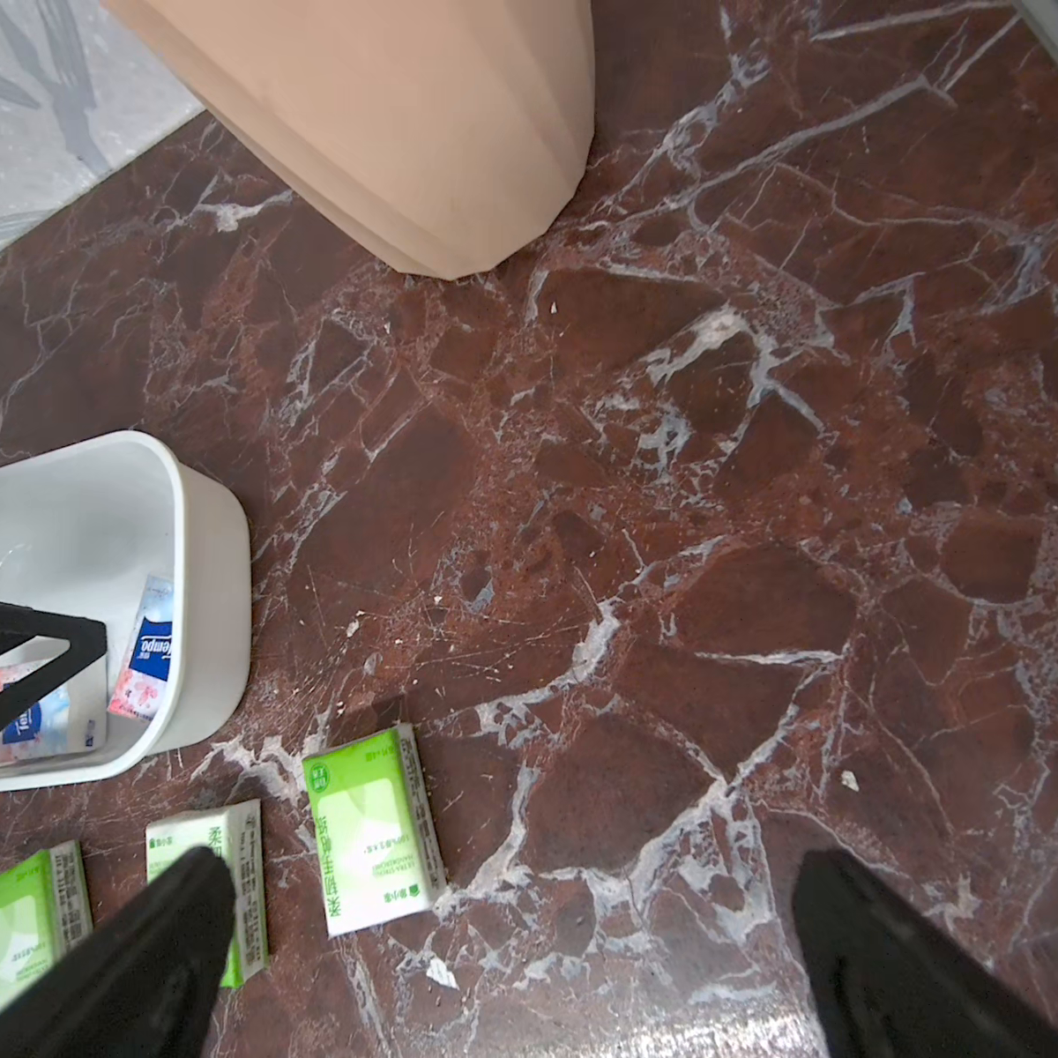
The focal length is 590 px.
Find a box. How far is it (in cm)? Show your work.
Location: (382, 868)
Edges: (316, 841), (431, 816)
Size in the image = √((431 − 316)² + (841 − 816)²) = 118 px
True size ≈ 5.3 cm
Distance = focal length × true size ÷ size in the image = 590 × 5.3 ÷ 118 = 26.5 cm
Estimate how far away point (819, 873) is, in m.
0.090
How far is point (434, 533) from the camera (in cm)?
32.2
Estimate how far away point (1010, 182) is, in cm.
26.6
